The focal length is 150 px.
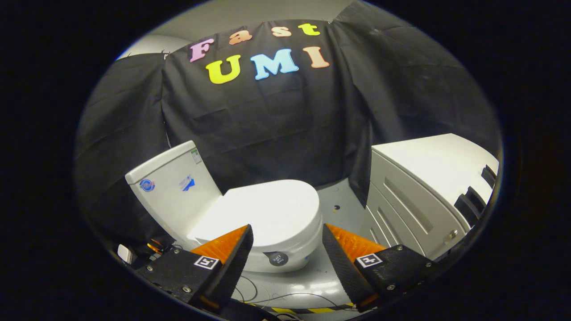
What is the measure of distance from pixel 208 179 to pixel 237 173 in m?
0.571

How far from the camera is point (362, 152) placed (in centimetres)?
100.5

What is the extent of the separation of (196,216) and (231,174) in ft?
2.371

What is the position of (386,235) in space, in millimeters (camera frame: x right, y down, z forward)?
(291, 239, 323)

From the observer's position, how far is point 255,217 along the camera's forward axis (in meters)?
0.362

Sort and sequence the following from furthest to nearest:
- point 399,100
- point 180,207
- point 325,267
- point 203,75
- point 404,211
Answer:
point 203,75
point 399,100
point 325,267
point 180,207
point 404,211

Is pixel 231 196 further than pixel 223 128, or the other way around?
pixel 223 128

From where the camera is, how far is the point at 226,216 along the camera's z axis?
1.329 feet

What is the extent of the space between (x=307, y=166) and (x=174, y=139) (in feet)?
3.904

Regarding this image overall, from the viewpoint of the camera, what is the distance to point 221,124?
3.395 ft

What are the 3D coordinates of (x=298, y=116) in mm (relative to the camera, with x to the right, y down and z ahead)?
(69, -434, 1052)

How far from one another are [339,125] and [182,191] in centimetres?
114.0

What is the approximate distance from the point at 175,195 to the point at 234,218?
0.253 m

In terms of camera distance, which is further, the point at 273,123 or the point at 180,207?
the point at 273,123

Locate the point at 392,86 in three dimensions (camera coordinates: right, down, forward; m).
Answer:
(0.633, -0.564, 0.590)

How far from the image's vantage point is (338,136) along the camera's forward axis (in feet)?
3.668

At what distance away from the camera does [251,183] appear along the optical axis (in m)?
1.200

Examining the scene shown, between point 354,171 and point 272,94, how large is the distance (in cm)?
95.0

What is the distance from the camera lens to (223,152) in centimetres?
109.6

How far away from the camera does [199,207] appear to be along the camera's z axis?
49.2 cm

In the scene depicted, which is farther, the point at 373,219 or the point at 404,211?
the point at 373,219

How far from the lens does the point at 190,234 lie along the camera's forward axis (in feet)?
1.275

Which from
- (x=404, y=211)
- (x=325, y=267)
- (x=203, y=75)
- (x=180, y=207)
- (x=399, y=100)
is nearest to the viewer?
(x=404, y=211)
